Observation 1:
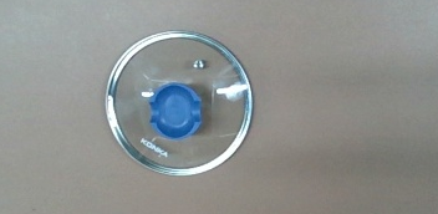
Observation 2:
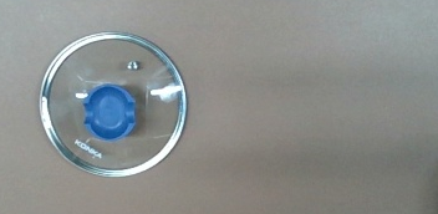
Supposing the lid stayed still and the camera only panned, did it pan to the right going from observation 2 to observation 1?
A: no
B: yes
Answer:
A
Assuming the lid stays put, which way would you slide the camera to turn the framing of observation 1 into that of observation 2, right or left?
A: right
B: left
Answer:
A
